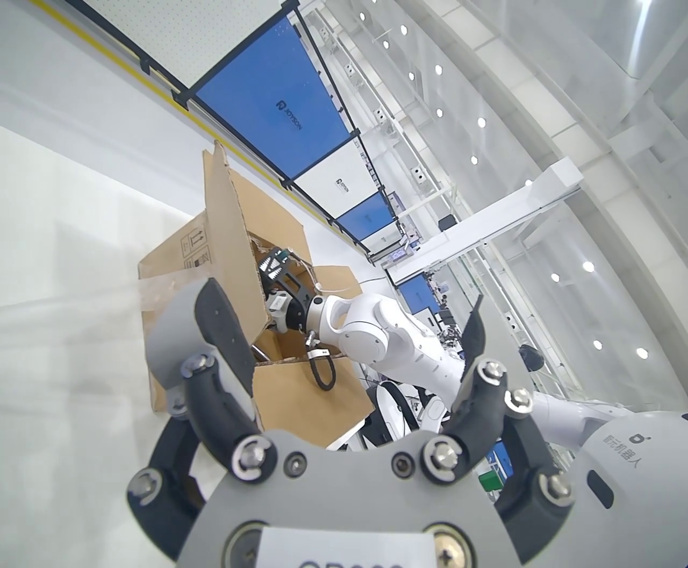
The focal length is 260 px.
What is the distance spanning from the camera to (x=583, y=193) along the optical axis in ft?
14.793

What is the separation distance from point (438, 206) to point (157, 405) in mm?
7241

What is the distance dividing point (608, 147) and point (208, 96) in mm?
6239

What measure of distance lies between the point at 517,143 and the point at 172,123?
6251 mm

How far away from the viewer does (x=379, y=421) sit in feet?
6.009

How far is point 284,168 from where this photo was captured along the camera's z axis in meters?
3.048

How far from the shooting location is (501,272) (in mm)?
6909

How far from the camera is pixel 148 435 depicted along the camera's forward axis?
0.302 meters

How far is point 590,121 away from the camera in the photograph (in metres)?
4.213

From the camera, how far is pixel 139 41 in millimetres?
1534

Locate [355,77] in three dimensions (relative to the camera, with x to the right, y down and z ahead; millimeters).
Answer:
(94, -4654, 5597)

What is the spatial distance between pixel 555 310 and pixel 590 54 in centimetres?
528.5

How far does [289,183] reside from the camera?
10.789 feet

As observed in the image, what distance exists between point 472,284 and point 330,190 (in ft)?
16.964

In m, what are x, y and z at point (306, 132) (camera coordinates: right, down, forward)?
(-0.473, -1.637, 2.728)

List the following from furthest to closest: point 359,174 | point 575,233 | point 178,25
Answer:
point 575,233 > point 359,174 > point 178,25

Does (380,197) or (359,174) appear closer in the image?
(359,174)

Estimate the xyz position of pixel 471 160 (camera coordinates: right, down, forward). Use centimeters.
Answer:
(309.4, -316.4, 646.1)

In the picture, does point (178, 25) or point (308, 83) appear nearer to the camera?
point (178, 25)

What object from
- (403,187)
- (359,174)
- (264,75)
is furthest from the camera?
(403,187)

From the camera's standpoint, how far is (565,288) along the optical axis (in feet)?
19.578

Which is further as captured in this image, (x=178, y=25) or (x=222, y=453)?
(x=178, y=25)

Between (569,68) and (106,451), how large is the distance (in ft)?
21.967
